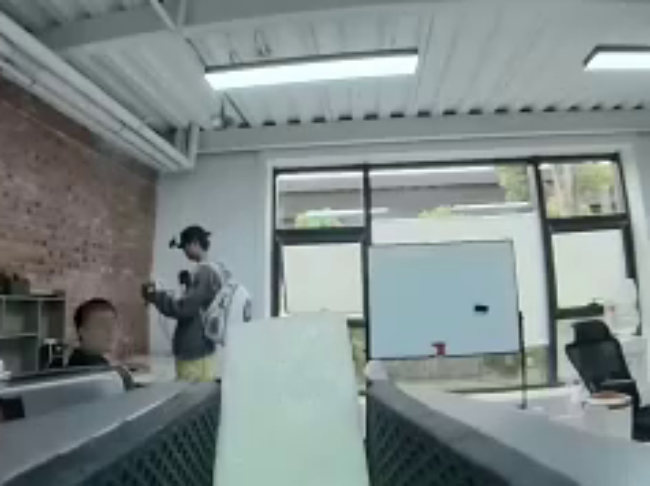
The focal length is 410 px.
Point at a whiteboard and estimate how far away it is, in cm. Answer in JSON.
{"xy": [435, 296], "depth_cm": 303.5}
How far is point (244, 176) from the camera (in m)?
4.00
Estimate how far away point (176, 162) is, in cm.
365.2
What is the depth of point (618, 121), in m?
3.31
